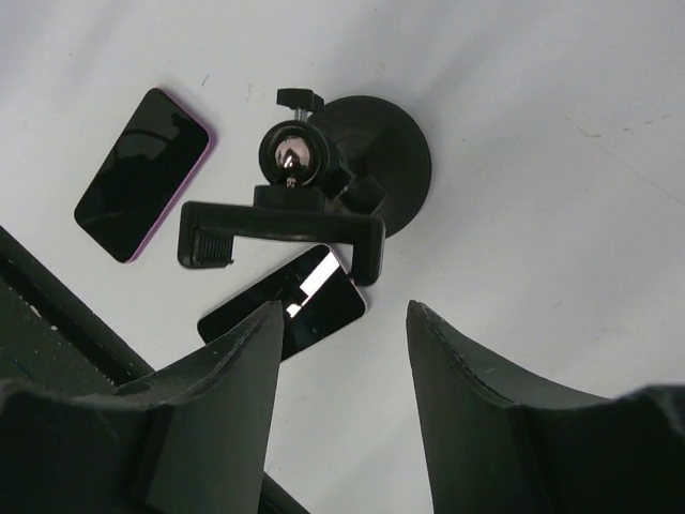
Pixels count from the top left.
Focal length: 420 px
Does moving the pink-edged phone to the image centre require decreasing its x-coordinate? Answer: No
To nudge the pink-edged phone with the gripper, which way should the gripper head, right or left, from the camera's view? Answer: Left
